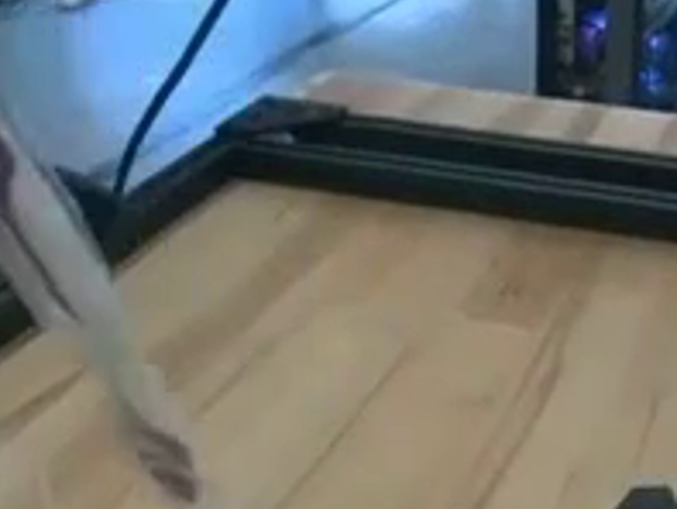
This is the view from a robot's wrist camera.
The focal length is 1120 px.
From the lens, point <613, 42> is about 182 centimetres away.
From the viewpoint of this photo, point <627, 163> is 62 centimetres away.
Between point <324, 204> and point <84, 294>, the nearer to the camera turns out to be point <84, 294>.
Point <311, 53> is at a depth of 349 centimetres.
